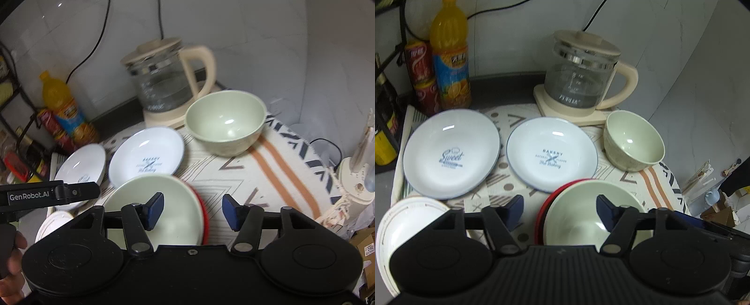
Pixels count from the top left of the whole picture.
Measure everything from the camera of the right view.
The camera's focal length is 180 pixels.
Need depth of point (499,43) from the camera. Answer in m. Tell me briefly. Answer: Roughly 0.347 m from the viewpoint.
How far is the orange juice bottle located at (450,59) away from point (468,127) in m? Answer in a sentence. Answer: They're about 0.151 m apart.
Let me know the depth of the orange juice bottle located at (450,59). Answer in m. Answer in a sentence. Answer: I'd say 0.250 m.
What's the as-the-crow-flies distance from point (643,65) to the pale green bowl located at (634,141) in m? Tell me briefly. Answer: About 0.414 m apart.
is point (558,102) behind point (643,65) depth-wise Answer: Nope.
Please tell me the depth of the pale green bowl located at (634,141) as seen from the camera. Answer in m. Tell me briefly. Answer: Looks like 0.411 m.
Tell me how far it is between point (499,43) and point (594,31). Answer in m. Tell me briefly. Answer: Roughly 0.270 m.
